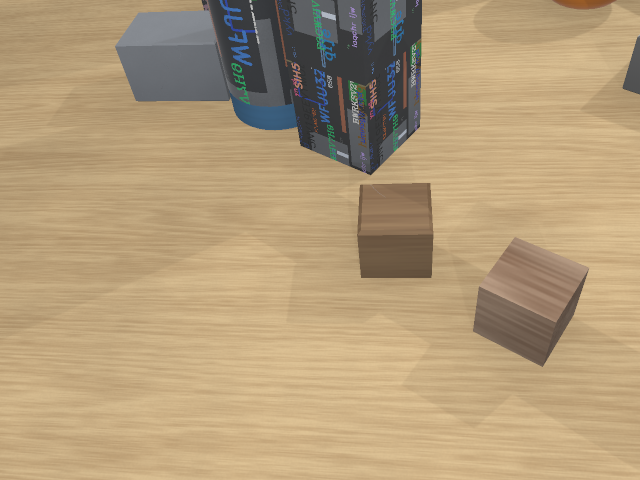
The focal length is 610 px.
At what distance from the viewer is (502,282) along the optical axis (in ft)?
0.686

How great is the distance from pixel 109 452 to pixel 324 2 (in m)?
0.185

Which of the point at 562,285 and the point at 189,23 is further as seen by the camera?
the point at 189,23

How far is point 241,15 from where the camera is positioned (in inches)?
11.03

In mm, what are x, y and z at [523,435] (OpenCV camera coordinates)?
(66, 64, 200)

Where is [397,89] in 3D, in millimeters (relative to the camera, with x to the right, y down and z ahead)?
(35, -68, 279)

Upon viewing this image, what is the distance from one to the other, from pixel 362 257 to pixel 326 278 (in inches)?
0.84

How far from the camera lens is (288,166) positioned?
30.5 cm

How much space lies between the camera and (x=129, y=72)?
344 millimetres

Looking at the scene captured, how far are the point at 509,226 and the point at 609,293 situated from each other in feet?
0.159

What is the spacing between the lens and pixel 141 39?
0.333 metres

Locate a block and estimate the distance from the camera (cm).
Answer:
(173, 57), 33.2 cm

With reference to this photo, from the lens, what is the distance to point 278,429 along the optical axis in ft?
0.691

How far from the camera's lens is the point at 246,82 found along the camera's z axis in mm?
308

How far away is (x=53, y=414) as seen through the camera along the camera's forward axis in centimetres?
22.4

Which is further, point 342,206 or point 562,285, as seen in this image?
point 342,206

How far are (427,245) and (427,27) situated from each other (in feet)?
0.664

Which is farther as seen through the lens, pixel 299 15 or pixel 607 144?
pixel 607 144
